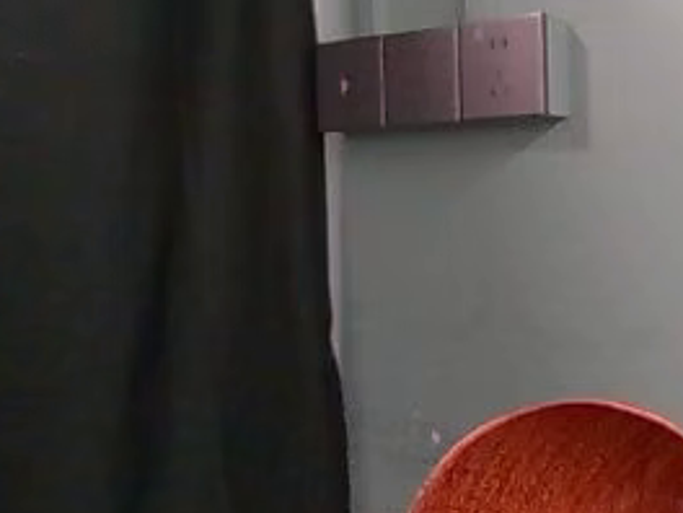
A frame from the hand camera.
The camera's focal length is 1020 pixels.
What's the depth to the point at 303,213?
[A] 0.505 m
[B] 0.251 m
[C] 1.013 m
[C]

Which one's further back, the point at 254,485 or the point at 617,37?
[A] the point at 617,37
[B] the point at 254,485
[B]

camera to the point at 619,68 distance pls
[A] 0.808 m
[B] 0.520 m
[A]

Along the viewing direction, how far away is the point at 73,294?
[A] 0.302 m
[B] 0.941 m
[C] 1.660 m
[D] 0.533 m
[B]

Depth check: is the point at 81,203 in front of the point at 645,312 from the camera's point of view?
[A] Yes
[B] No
[B]

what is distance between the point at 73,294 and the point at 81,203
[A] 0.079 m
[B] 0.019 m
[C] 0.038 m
[A]

